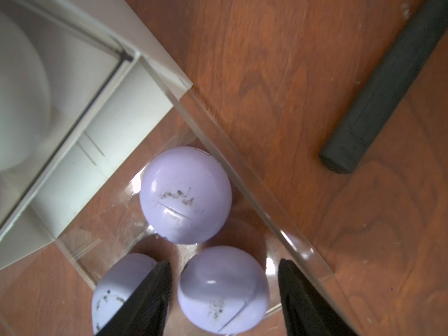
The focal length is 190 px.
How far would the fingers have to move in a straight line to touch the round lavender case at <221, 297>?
1.0 cm
